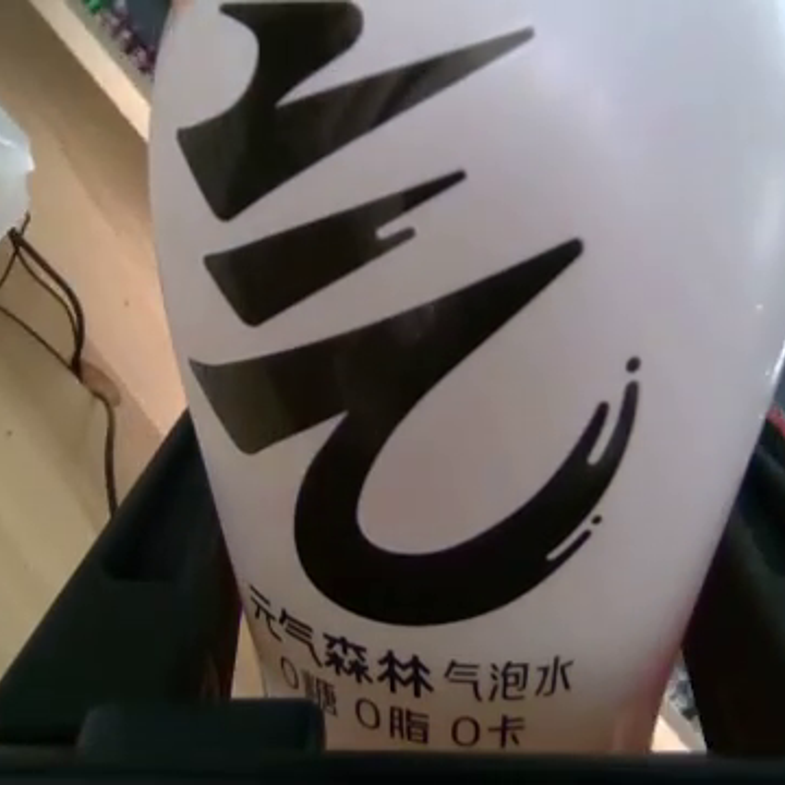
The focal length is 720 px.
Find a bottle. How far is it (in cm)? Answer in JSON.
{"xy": [489, 186], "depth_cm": 5.4}
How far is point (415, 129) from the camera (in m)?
0.054
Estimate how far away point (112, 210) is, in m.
0.551
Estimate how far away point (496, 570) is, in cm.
6.9
